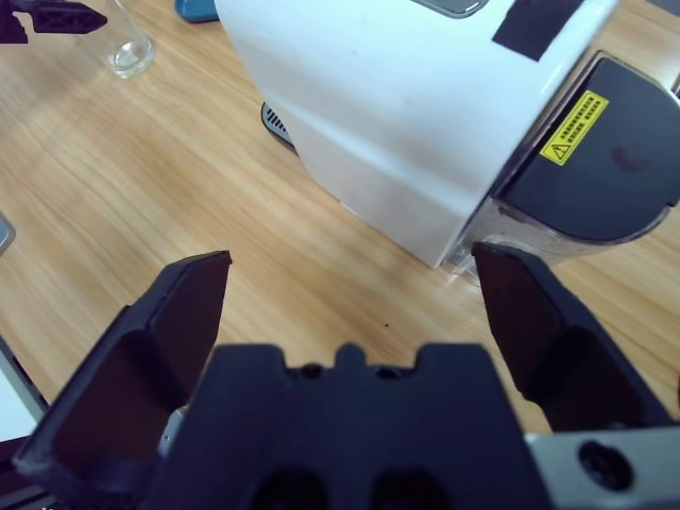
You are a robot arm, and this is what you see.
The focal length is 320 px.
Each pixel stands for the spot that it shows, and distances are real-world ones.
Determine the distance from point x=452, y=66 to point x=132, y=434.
approximately 6.3 inches
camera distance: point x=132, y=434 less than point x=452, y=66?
yes
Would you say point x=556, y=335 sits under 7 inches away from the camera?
yes
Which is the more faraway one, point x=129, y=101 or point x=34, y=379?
point x=129, y=101
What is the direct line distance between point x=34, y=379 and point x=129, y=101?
approximately 14.3 inches
